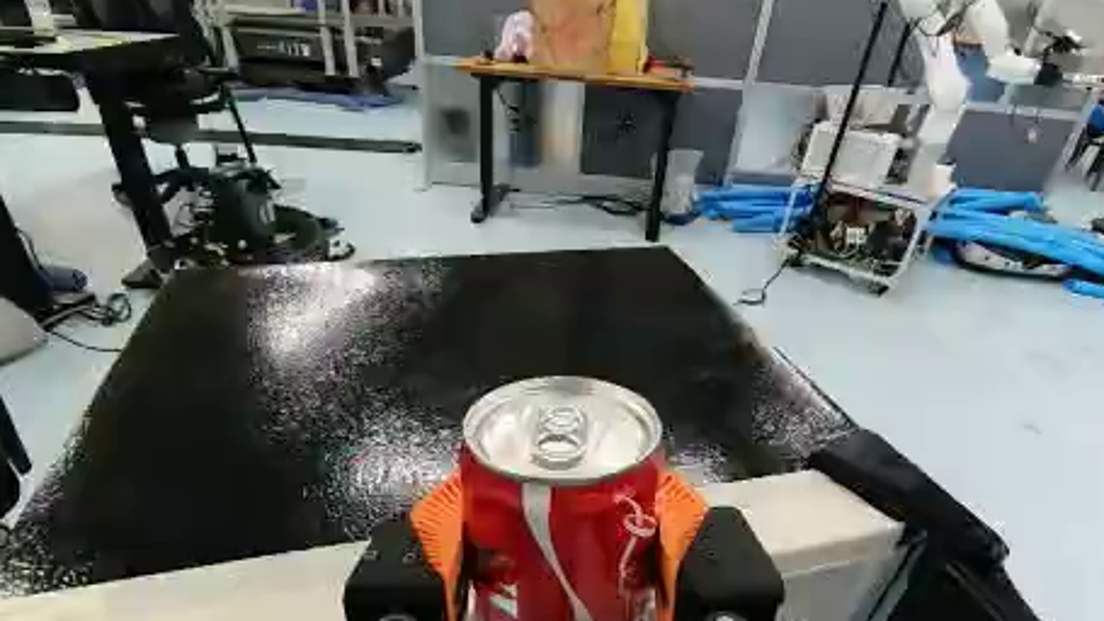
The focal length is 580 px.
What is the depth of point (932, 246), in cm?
301.8
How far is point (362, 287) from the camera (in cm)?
48.8
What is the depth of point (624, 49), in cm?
234.2
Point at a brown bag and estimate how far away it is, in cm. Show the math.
Position in the image: (573, 15)
Edge pixels: (534, 23), (609, 32)
Span in the image = √((609 - 534)² + (32 - 23)²) = 76 px
Actual span ≈ 29.2 cm
Distance from the camera = focal length × actual span / span in the image = 580 × 29.2 / 76 = 222.8 cm
